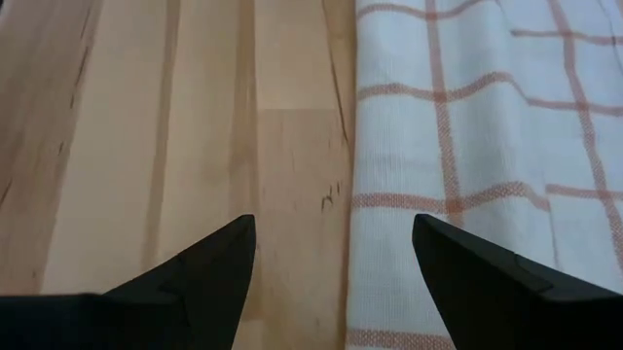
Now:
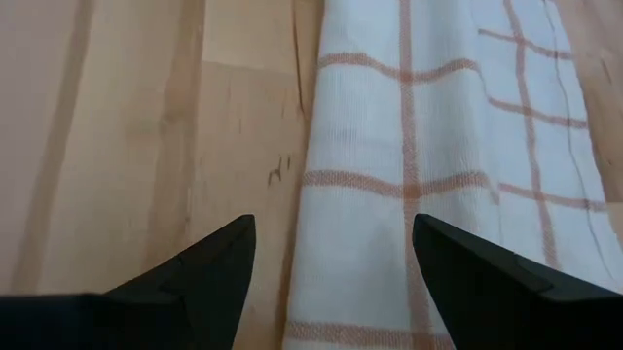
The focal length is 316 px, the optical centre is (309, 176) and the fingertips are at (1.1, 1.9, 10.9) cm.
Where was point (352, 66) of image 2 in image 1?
[387, 96]
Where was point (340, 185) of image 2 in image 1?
[384, 205]
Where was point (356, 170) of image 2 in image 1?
[398, 191]
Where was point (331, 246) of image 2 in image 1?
[381, 262]
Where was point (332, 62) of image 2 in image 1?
[368, 95]
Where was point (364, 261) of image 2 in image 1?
[411, 274]
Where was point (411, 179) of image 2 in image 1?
[452, 193]
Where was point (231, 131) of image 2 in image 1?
[286, 166]
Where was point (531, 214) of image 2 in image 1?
[597, 215]
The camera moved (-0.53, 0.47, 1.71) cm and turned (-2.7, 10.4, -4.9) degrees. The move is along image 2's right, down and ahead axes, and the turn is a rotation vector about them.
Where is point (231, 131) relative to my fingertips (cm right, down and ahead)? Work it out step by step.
Same point in image 1: (286, 166)
Lens distortion: small
With the camera's turn undone = (286, 166) rotated by (2.7, -10.4, 4.9) degrees = (228, 146)
Disparity in y = 146 - 131 = 15 px
Pixels from centre = 146 - 176 = -30 px
Depth = (focal length * move down - pixels from centre * move ahead) / disparity = (316 * 0.47 - (-30) * 1.71) / 15 = (148.52 - (-51.3)) / 15 = 199.82 / 15 = 13.3 cm
Right of the camera = (x - centre x) * depth / focal length = (231 - 309) * 13.3 / 316 = -3.3 cm
Down from the camera = (y - centre y) * depth / focal length = (131 - 176) * 13.3 / 316 = -1.9 cm
From the fingertips = (right, down, depth) - fingertips = (-3.3, -1.9, 13.3) - (1.1, 1.9, 10.9) = (-4.4, -3.8, 2.4) cm
Would closing now pinch that exact spot? no
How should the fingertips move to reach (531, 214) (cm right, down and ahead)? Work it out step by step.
Same point in image 1: (597, 215)
Lens distortion: small
With the camera's turn undone = (597, 215) rotated by (2.7, -10.4, 4.9) degrees = (502, 215)
Disparity in x = 502 - 531 = -29 px
Pixels from centre = 502 - 309 = 193 px
Depth = (focal length * move right - pixels from centre * move ahead) / disparity = (316 * (-0.53) - 193 * 1.71) / (-29) = (-167.48 - 330.03) / (-29) = -497.51 / (-29) = 17.2 cm
Right of the camera ~ 12.3 cm
Down from the camera ~ 2.1 cm
From the fingertips = (right, down, depth) - fingertips = (12.3, 2.1, 17.2) - (1.1, 1.9, 10.9) = (11.2, 0.2, 6.3) cm
Would closing now pinch that exact spot? no
